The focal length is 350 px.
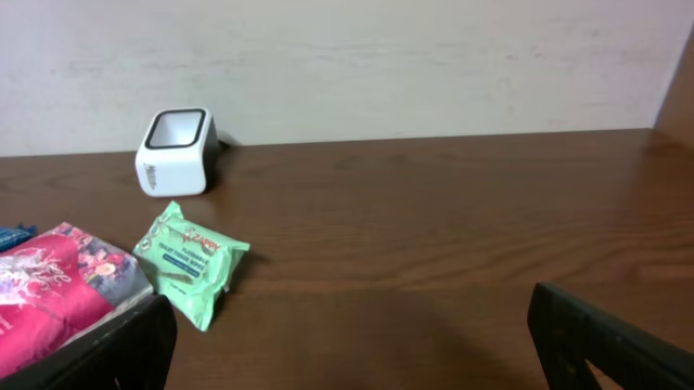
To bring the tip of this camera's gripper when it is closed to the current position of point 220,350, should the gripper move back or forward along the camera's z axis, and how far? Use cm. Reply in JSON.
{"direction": "forward", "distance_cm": 17.7}

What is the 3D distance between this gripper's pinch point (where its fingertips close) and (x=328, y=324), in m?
0.207

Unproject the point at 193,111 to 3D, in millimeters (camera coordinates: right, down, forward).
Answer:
(-216, -119, 505)

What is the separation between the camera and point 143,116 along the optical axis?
1.911 feet

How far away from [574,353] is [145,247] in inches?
13.60

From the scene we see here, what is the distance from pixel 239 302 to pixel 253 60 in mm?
381

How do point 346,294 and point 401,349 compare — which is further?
point 346,294

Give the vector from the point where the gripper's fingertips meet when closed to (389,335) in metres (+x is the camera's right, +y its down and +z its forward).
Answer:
(0.037, 0.077, 0.183)

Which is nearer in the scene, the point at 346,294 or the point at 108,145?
the point at 346,294

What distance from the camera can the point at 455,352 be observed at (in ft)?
0.857

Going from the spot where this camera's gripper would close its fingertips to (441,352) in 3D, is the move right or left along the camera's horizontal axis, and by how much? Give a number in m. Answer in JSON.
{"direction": "right", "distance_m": 0.073}

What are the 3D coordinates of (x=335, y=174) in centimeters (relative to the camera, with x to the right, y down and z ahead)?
(-1.2, -2.7, 50.7)

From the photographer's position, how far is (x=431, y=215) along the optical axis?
0.413 metres

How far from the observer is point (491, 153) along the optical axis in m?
0.549

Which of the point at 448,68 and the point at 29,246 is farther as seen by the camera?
the point at 448,68

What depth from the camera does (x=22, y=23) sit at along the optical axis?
0.509 m

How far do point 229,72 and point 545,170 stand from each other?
0.493m

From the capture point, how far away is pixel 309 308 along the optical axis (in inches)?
11.95

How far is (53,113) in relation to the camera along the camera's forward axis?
577mm

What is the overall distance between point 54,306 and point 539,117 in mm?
672

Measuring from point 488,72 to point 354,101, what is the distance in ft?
0.711

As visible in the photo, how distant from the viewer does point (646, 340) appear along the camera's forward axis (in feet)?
0.209

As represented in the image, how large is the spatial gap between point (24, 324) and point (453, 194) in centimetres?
42.4

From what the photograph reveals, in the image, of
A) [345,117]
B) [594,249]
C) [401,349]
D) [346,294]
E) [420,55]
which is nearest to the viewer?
[401,349]

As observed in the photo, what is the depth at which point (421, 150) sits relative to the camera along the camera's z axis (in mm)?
567

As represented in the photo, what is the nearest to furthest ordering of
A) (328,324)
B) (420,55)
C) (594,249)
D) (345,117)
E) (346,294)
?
(328,324)
(346,294)
(594,249)
(420,55)
(345,117)

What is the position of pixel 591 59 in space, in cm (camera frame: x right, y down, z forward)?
(38.7, -21.0, 54.4)
